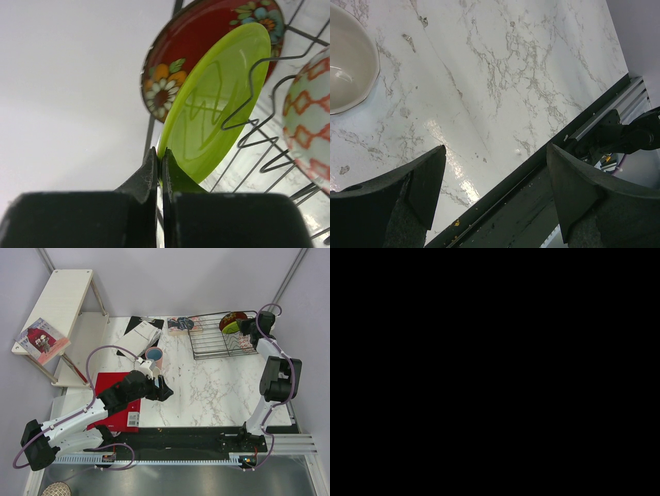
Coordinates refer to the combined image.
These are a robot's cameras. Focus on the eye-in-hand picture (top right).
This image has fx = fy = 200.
lateral move to align with the pale round dish near (345, 62) - 17 centimeters left
forward end effector travel left to the pale round dish near (345, 62) - 12 centimeters
